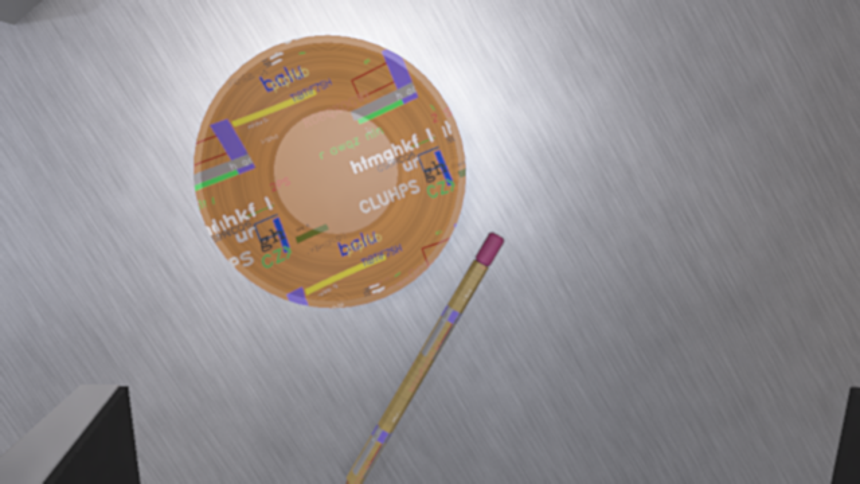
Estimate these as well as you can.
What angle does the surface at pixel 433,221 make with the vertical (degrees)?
49
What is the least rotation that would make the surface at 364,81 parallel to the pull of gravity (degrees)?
51
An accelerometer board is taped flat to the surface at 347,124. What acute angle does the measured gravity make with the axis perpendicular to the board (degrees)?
0
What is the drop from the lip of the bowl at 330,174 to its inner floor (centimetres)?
1.9
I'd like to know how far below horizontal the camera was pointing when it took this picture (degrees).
82
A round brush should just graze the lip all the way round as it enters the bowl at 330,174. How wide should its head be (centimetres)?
9.2
